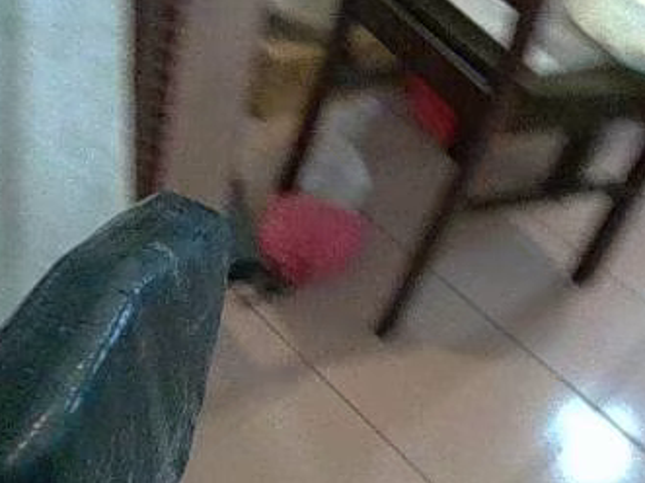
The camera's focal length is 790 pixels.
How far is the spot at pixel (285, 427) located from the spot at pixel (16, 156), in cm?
about 54.6 cm
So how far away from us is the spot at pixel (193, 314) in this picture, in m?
about 0.091 m
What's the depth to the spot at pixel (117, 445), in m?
about 0.072 m
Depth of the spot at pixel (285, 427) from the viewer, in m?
about 0.968 m
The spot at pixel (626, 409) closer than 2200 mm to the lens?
yep
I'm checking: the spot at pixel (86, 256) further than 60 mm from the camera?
yep
